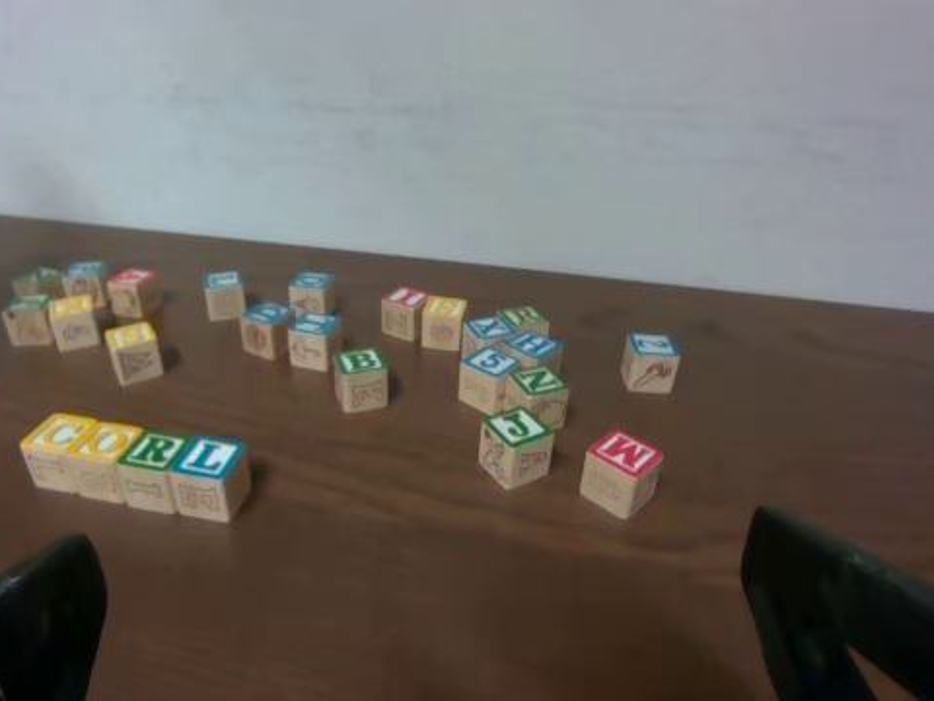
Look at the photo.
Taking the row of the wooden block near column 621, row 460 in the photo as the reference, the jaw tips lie below it.
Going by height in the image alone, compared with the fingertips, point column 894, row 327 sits higher.
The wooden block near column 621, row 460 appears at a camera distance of 33.1 cm.
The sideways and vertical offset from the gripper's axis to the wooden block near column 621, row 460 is 11.2 cm to the right and 12.0 cm down.
